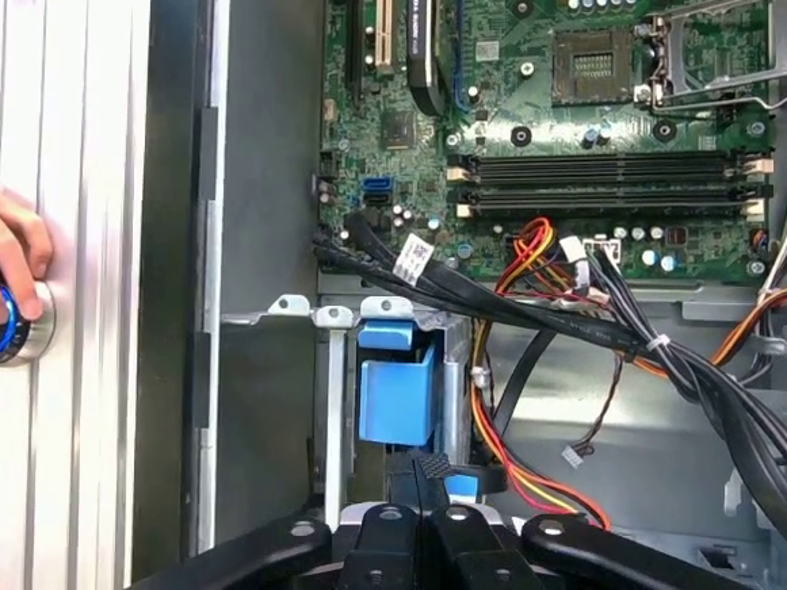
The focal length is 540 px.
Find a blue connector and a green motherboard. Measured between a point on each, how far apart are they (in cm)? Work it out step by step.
Blue connector: pixel (373, 184), depth ≈ 31.7 cm
Green motherboard: pixel (543, 130), depth ≈ 30.2 cm
Difference in the image plane ≈ 10.0 cm
Depth difference = 31.7 - 30.2 = 1.5 cm
Total distance = √(difference in the image plane² + depth difference²) = √(10.0² + 1.5²) = 10.1 cm
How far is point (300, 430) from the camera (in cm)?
31.5
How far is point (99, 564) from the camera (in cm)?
38.3
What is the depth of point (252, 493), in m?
0.246
